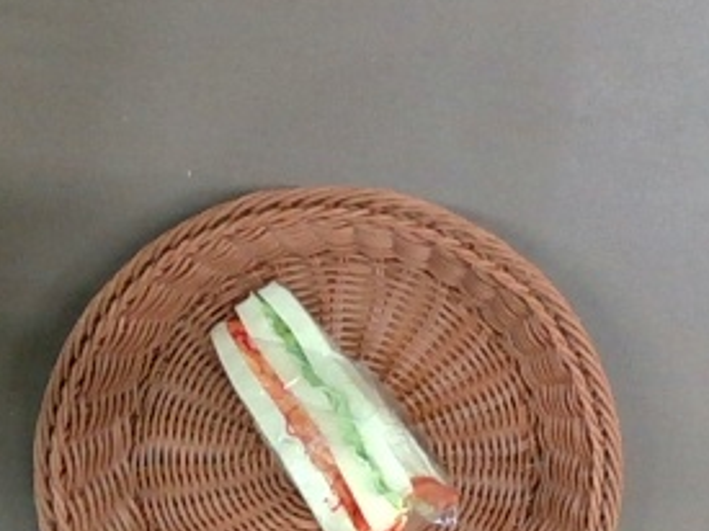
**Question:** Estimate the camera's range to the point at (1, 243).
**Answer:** 55.1 cm

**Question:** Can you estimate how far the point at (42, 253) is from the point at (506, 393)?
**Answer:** 26.0 cm

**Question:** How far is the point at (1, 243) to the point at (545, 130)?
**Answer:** 29.7 cm

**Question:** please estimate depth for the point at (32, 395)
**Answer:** 56.0 cm

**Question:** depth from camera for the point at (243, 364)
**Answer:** 50.0 cm

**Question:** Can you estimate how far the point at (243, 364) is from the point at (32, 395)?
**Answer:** 13.6 cm

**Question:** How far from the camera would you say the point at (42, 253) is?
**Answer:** 55.1 cm

